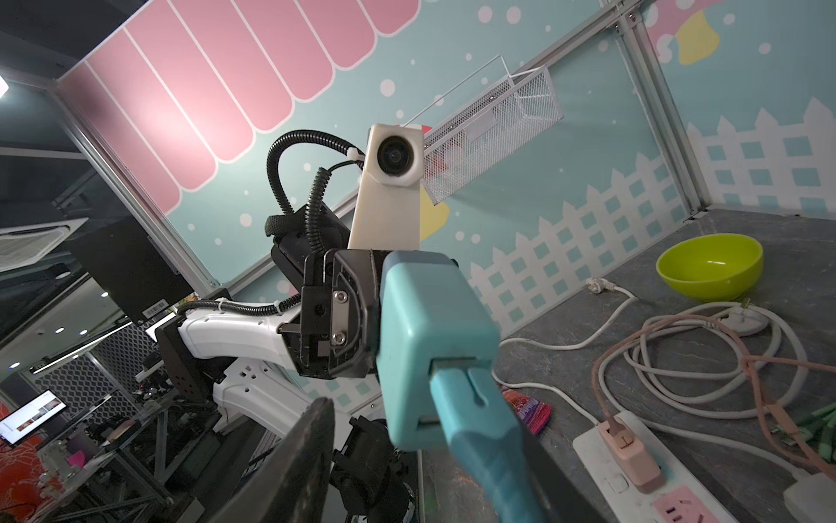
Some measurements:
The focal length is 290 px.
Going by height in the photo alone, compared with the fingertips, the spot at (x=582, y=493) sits lower.
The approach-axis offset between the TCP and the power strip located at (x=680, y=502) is 8.1 centimetres.
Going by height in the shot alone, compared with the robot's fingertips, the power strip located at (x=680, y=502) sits lower.
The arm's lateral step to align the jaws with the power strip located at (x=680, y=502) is 24.1 centimetres right.
